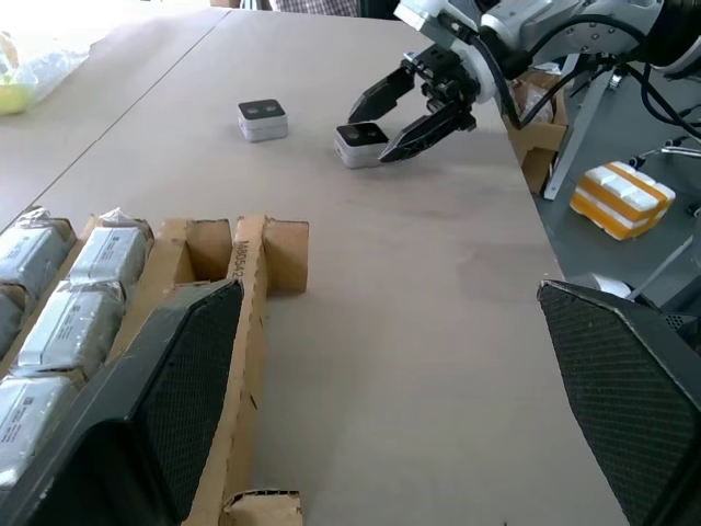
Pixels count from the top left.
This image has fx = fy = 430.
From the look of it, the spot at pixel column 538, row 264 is 29.4 cm from the camera.
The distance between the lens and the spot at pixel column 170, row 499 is 6.6 cm.
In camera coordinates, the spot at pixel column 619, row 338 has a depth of 7.3 cm.
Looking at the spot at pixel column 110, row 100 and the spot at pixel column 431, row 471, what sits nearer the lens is the spot at pixel column 431, row 471.
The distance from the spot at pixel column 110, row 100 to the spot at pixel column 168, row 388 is 48.2 cm.
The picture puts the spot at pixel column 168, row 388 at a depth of 6.4 cm.
